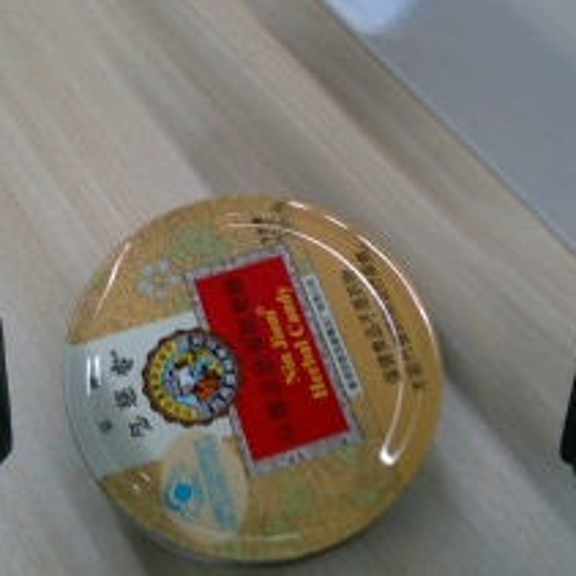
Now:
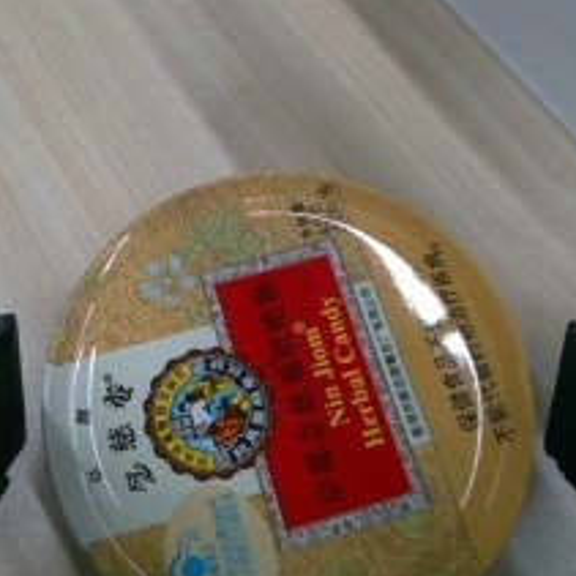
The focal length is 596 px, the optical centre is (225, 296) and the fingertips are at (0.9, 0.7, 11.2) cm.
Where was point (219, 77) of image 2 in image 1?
[197, 124]
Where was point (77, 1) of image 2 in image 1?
[80, 67]
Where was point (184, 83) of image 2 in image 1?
[168, 130]
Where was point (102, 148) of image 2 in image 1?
[102, 183]
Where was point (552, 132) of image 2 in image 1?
[468, 159]
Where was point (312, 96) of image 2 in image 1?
[272, 137]
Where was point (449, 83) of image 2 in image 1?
[384, 123]
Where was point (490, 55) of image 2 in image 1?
[416, 101]
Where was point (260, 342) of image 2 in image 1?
[230, 322]
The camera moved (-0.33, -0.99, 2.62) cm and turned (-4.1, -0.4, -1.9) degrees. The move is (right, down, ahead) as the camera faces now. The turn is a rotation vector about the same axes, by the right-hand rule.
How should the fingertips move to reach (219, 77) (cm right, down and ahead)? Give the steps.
Match in image 1: (197, 124)
Lens distortion: small
With the camera's turn undone = (197, 124) rotated by (4.1, 0.4, 1.9) degrees = (207, 76)
Parallax in x = 207 - 219 = -12 px
Pixels from centre = 207 - 225 = -18 px
Depth = (focal length * move right - pixels from centre * move ahead) / parallax = (596 * (-0.33) - (-18) * 2.62) / (-12) = (-196.68 - (-47.16)) / (-12) = -149.52 / (-12) = 12.5 cm
Right of the camera = (x - centre x) * depth / focal length = (219 - 225) * 12.5 / 596 = -0.1 cm
Down from the camera = (y - centre y) * depth / focal length = (77 - 296) * 12.5 / 596 = -4.6 cm
From the fingertips = (right, down, depth) - fingertips = (-0.1, -4.6, 12.5) - (0.9, 0.7, 11.2) = (-1.0, -5.3, 1.3) cm
Between the fingers? no
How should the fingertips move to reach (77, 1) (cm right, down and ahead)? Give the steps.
Match in image 1: (80, 67)
Lens distortion: small
With the camera's turn undone = (80, 67) rotated by (4.1, 0.4, 1.9) degrees = (89, 12)
Parallax in x = 89 - 77 = 12 px
Pixels from centre = 89 - 225 = -136 px
Depth = (focal length * move right - pixels from centre * move ahead) / parallax = (596 * (-0.33) - (-136) * 2.62) / 12 = (-196.68 - (-356.32)) / 12 = 159.64 / 12 = 13.3 cm
Right of the camera = (x - centre x) * depth / focal length = (77 - 225) * 13.3 / 596 = -3.3 cm
Down from the camera = (y - centre y) * depth / focal length = (1 - 296) * 13.3 / 596 = -6.6 cm
From the fingertips = (right, down, depth) - fingertips = (-3.3, -6.6, 13.3) - (0.9, 0.7, 11.2) = (-4.2, -7.3, 2.1) cm
Between the fingers? no
